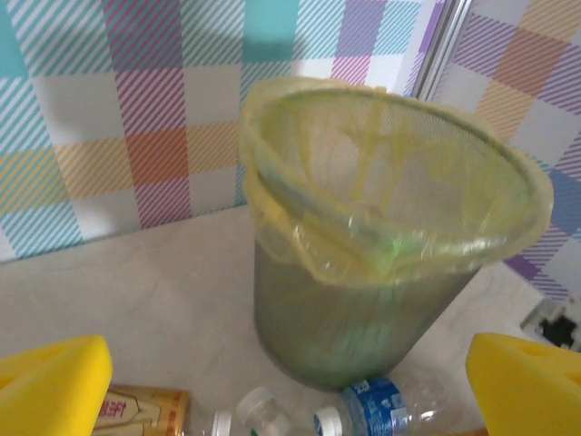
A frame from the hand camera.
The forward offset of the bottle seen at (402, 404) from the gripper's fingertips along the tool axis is 177 mm.
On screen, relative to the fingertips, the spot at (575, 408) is lower.
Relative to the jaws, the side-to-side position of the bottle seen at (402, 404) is 121 mm right.
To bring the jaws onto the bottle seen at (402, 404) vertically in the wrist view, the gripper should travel 261 mm down.
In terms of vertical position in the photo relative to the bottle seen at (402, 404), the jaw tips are further up.
